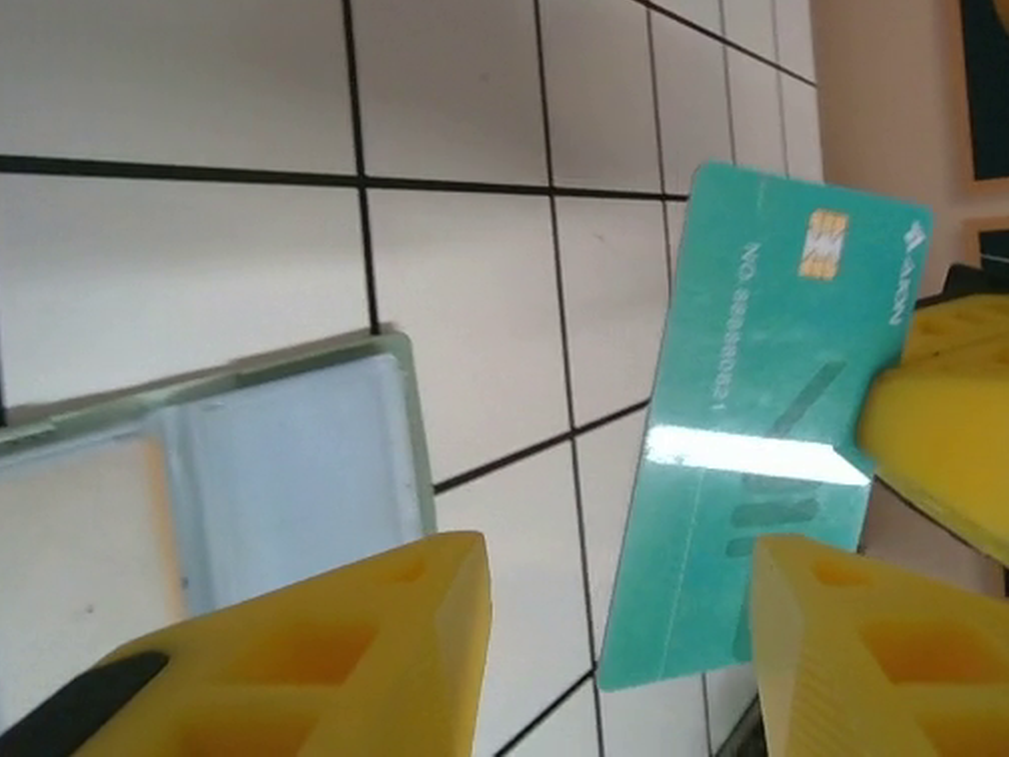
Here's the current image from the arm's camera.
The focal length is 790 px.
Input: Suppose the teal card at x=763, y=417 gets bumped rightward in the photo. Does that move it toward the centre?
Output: no
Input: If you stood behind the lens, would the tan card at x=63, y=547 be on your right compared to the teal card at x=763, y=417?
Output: no
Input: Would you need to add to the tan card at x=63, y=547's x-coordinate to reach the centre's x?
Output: yes
